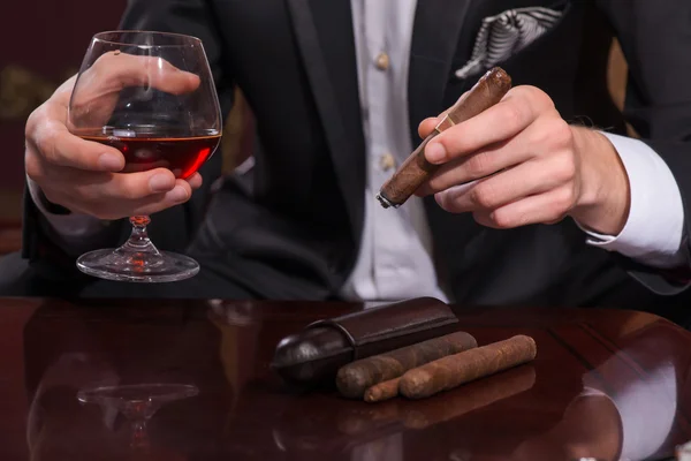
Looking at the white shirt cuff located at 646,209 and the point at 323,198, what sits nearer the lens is the white shirt cuff located at 646,209.
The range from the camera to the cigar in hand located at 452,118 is 34.1 inches.
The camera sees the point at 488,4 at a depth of 44.5 inches.
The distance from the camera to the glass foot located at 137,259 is 38.5 inches.
